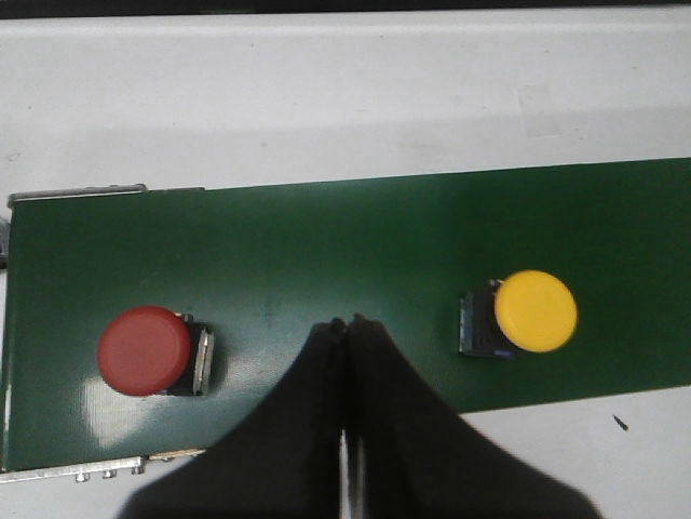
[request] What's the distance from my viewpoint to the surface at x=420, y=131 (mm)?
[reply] Roughly 425 mm.
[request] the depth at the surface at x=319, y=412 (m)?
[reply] The camera is 0.075 m from the surface at x=319, y=412.
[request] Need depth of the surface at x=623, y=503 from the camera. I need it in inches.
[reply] About 14.4 in.
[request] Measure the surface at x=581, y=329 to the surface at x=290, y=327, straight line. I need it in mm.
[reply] About 173 mm apart.
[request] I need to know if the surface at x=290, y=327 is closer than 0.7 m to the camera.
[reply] yes
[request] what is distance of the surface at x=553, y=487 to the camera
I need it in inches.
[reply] It's 2.2 in away.
